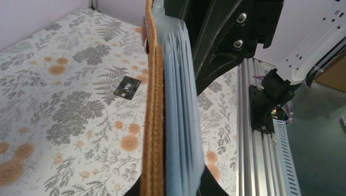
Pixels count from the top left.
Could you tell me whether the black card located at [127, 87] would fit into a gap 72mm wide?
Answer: yes
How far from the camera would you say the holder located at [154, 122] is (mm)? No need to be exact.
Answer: 68mm
